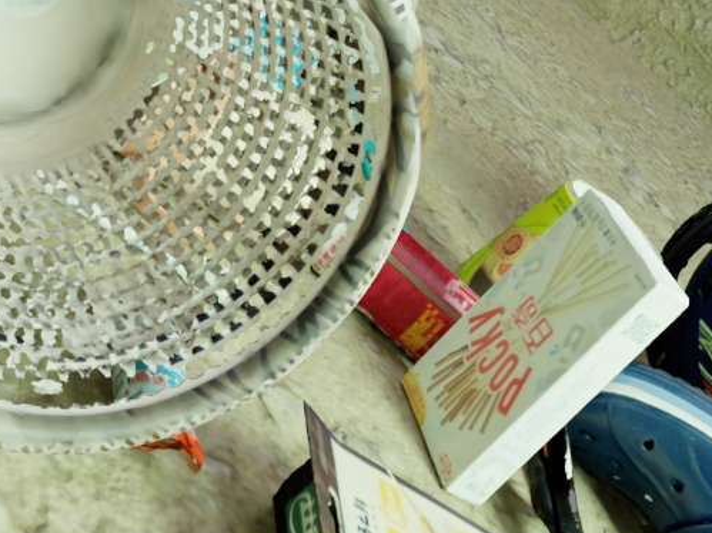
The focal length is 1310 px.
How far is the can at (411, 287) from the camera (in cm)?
76.8
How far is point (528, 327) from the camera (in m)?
0.666
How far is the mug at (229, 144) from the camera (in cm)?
71.9
